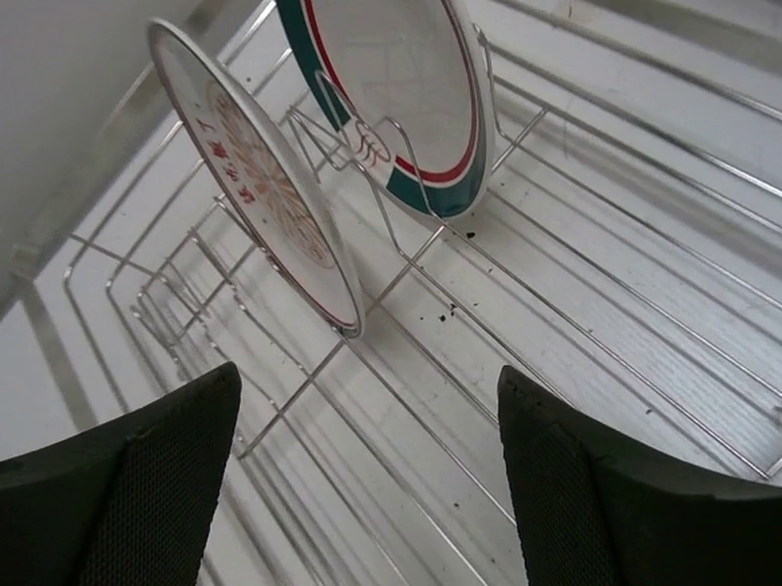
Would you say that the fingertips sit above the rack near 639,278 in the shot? No.
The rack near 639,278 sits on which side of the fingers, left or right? I'd say right.
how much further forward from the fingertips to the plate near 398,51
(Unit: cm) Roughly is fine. About 17 centimeters.
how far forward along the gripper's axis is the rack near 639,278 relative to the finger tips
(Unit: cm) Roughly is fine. 11 centimeters from the fingertips.
